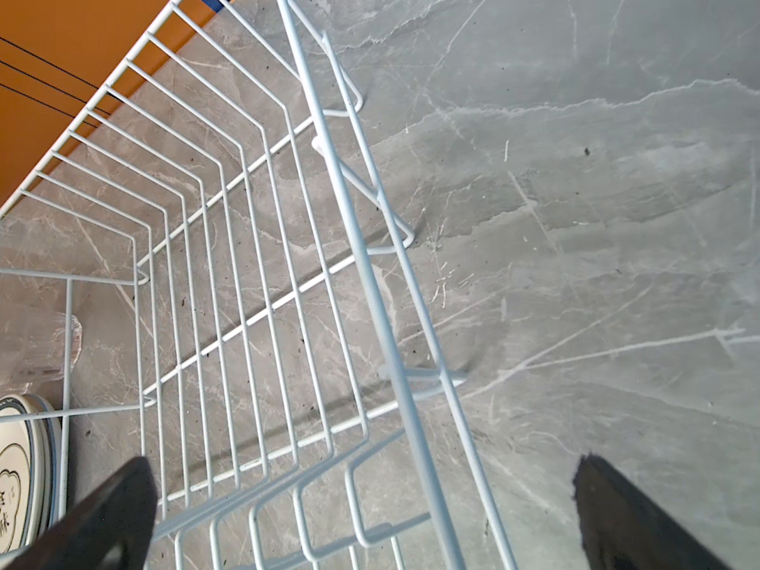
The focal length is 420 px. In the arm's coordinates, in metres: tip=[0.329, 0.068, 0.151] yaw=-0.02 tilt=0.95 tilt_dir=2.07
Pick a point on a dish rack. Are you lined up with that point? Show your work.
Dish rack: pixel (191, 183)
Going straight down, the gripper lands at: (524, 427)
Offset right in the image ≈ -0.294 m
Offset up in the image ≈ 0.196 m
Image right, in the arm's axes = (cos(yaw), sin(yaw)) = (cos(-0.02), sin(-0.02)) = (1.000, -0.020)
Image up, in the arm's axes = (-sin(yaw), cos(yaw)) = (0.020, 1.000)
Move = offset right * image right + offset up * image up = -0.294 * (1.000, -0.020) + 0.196 * (0.020, 1.000) = (-0.290, 0.202) m
Target = tip + move = (0.329, 0.068) + (-0.290, 0.202) = (0.039, 0.270) m
Length of the move = sqrt((-0.290)^2 + 0.202^2) = 0.353 m
Lined up (within 0.02 m)? 0.353 >= 0.02, so no
